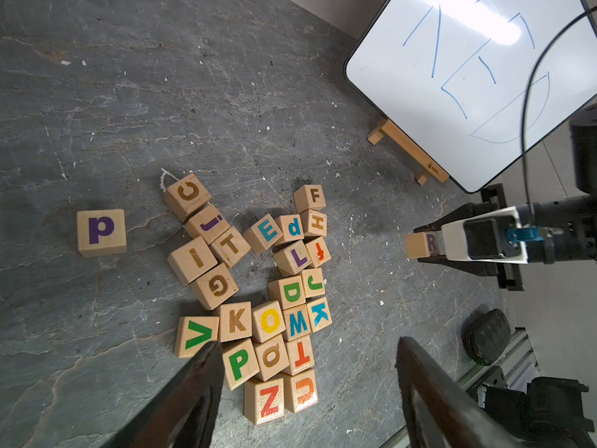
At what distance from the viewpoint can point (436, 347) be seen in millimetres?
431

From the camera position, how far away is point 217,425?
0.238 m

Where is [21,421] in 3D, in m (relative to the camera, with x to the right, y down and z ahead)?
(-0.186, 0.124, 0.182)

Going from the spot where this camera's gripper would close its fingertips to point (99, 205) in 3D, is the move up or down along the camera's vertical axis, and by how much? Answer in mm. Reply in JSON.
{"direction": "up", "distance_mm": 63}

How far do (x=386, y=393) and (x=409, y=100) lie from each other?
44.3 centimetres

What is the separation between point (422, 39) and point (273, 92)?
0.247 meters

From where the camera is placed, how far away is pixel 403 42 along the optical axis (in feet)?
1.240

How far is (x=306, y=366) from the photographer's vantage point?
0.266 m

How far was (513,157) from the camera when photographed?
0.505 metres

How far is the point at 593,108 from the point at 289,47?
41.1 centimetres

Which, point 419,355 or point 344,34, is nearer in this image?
point 419,355

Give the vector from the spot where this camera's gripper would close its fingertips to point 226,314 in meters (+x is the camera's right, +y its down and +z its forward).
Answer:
(-0.070, 0.031, 0.140)

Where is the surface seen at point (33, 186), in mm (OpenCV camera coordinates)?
(-216, -29, 213)

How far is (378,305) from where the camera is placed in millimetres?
383

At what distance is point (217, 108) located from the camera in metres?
0.324

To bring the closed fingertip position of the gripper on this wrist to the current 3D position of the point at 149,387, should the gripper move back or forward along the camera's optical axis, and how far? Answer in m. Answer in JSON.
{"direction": "forward", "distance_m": 0.123}

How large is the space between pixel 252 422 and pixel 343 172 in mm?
335

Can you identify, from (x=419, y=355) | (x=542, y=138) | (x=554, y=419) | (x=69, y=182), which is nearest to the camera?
(x=419, y=355)

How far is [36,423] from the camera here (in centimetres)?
18.5

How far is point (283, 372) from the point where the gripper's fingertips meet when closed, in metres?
0.196

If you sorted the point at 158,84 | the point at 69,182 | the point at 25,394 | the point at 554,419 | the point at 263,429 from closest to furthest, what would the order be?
the point at 25,394, the point at 69,182, the point at 263,429, the point at 158,84, the point at 554,419

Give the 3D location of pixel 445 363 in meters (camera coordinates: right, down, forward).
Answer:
(0.255, 0.225, 0.430)

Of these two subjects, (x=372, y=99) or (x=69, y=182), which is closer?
(x=69, y=182)

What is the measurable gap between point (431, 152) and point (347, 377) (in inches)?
16.76

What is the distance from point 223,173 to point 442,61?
0.393 m

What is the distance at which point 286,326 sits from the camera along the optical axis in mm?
265

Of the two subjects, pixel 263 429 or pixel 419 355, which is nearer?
pixel 419 355
